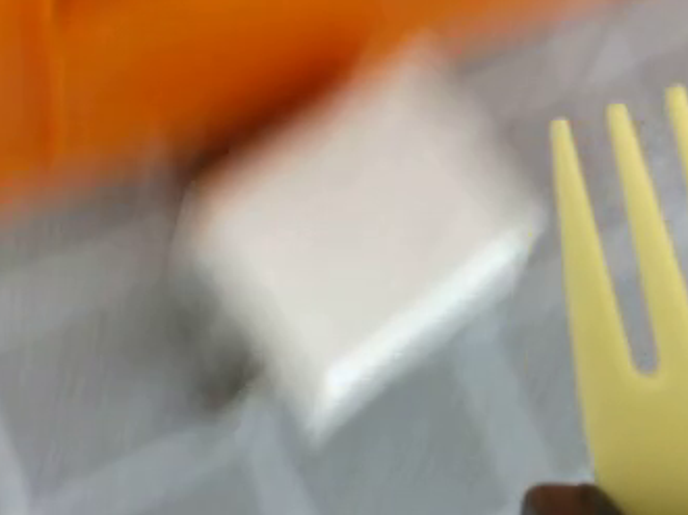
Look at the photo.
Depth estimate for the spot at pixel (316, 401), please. 0.238 meters
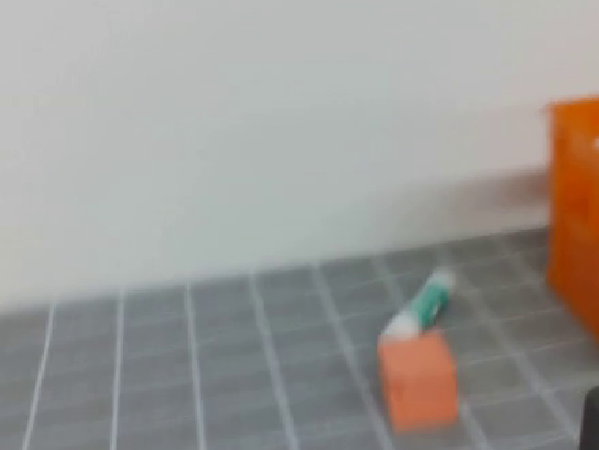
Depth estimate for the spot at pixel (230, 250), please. 0.650 meters
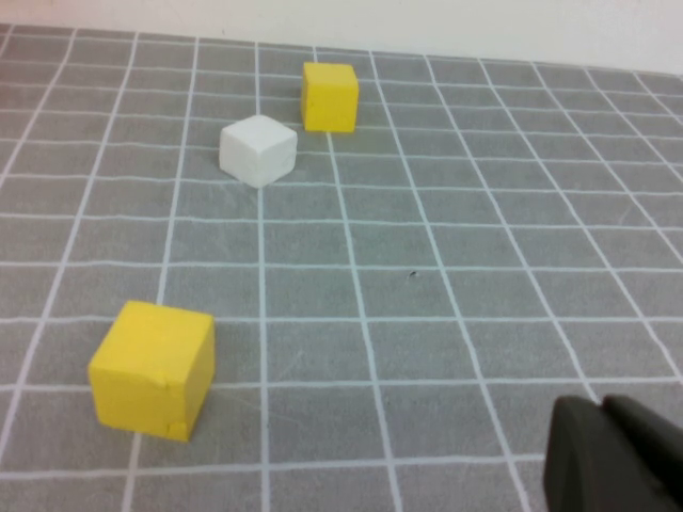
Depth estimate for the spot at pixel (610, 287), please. 0.345 meters
